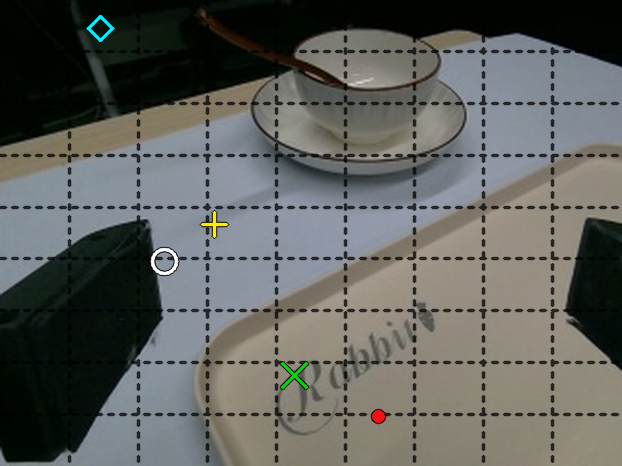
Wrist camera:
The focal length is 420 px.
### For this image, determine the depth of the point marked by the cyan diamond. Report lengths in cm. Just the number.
140.5

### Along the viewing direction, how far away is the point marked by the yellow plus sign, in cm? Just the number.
29.9

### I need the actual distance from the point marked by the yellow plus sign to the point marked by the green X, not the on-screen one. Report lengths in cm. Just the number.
13.1

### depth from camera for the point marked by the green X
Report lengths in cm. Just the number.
21.2

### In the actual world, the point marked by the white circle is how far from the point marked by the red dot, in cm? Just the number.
16.3

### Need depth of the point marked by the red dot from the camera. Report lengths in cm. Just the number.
19.5

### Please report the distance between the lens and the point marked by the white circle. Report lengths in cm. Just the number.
27.4

